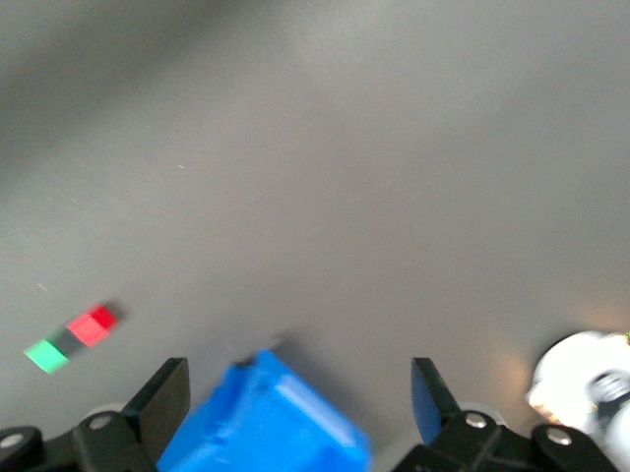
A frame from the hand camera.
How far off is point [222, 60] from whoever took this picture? 486 millimeters.
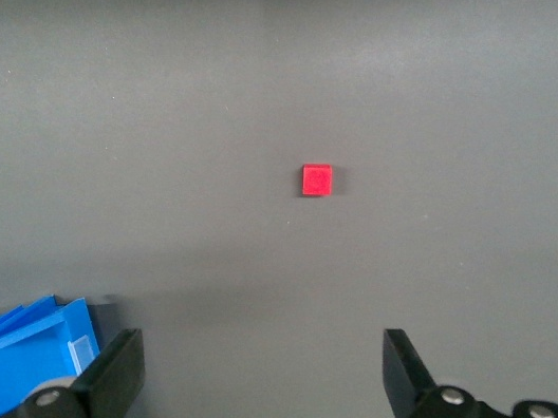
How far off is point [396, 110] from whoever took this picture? 537 millimeters.
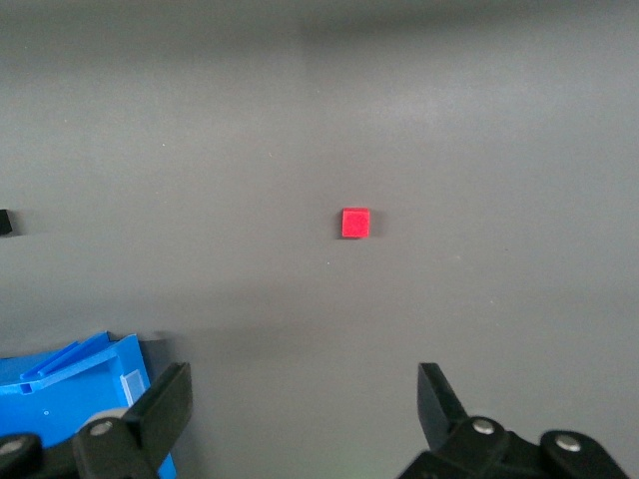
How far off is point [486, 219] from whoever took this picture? 553 millimeters.
